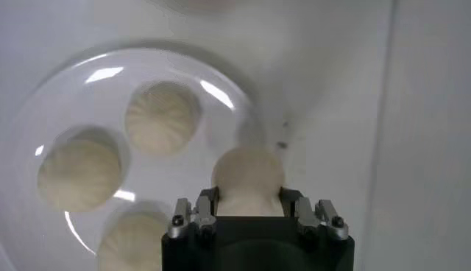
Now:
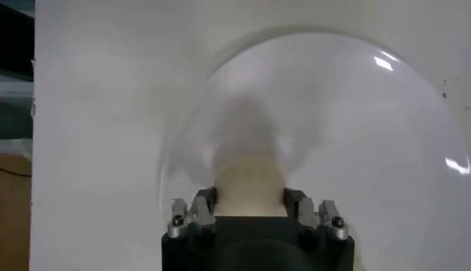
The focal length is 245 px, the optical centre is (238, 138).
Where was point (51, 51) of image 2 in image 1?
out of view
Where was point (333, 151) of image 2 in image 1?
[166, 151]
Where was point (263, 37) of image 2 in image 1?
[129, 47]
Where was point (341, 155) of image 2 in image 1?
[172, 156]
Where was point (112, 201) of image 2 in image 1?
out of view
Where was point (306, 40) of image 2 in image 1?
[153, 58]
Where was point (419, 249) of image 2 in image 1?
hidden
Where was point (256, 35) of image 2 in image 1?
[124, 44]
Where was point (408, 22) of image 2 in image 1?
[258, 62]
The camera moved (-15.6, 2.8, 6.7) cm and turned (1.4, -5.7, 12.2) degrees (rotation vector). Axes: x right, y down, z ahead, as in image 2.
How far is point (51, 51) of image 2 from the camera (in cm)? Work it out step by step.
In image 1: out of view, so can't triangulate
Depth by eye ≈ 24.2 cm
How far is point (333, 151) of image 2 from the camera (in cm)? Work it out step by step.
In image 1: (166, 151)
Lens distortion: small
Corrected for the turn = (166, 151) rotated by (-1.4, 5.7, -12.2) degrees = (196, 169)
Parallax in x = 196 − 333 = -137 px
Pixels from centre = 196 − 238 = -42 px
Depth = (focal length × move right − pixels from centre × move ahead) / parallax = (245 × (-15.6) − (-42) × 6.7) / (-137) = (-3822 − (-281.4)) / (-137) = -3540.6 / (-137) = 25.8 cm
